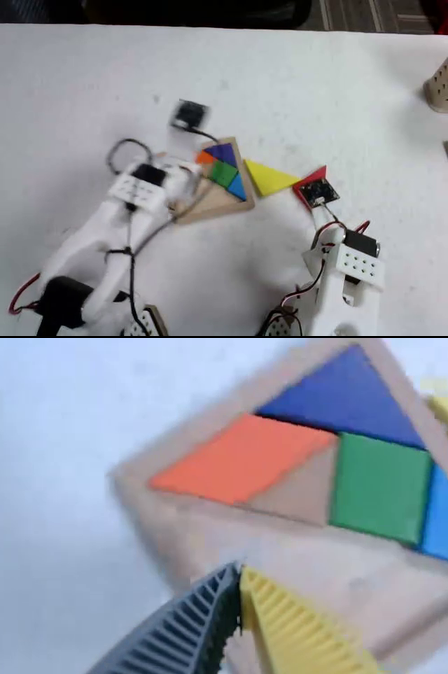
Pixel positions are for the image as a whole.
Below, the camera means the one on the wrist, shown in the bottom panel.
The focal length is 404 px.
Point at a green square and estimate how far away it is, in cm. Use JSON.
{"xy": [379, 488], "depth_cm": 15.4}
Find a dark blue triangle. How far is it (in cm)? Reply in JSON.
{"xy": [343, 397], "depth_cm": 15.5}
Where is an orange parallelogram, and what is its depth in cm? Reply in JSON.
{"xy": [239, 459], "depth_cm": 15.5}
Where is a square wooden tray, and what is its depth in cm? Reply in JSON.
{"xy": [352, 587], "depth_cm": 16.1}
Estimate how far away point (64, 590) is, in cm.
16.2
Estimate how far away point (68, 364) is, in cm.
16.4
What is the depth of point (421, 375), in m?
0.167
